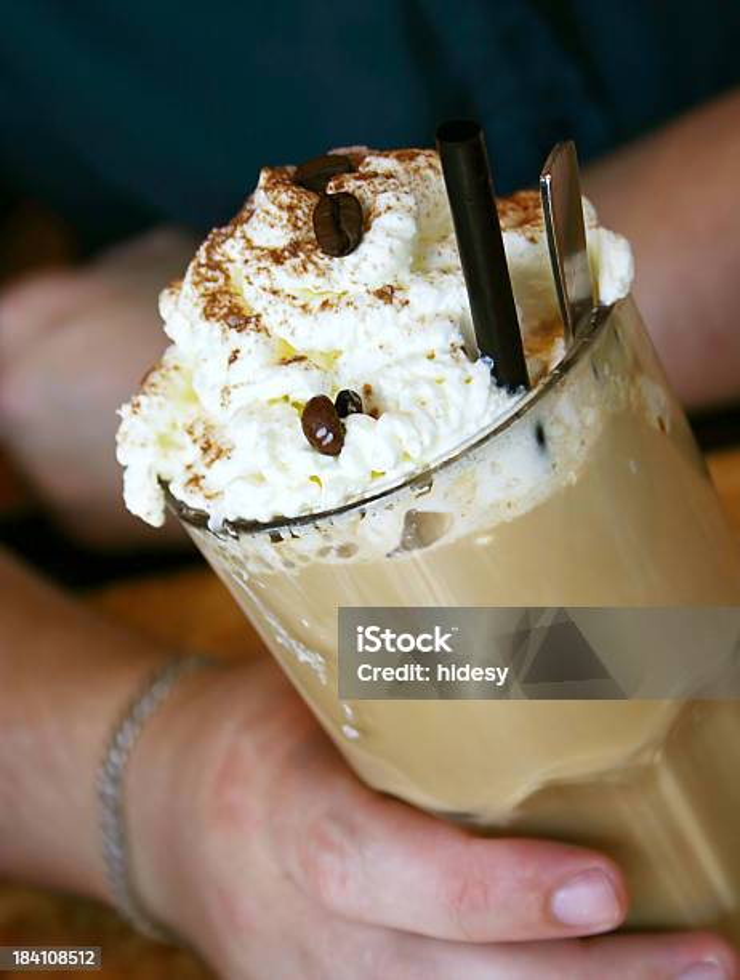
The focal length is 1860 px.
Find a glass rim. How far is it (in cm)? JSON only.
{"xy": [431, 468], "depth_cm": 30.8}
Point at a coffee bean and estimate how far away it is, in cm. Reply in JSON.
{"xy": [338, 223], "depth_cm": 32.8}
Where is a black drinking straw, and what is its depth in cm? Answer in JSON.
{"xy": [482, 250], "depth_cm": 29.9}
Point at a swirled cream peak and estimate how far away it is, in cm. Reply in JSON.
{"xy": [330, 346], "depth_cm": 32.6}
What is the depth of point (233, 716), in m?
0.422
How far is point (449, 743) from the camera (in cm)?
34.6
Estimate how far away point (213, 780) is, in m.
0.420
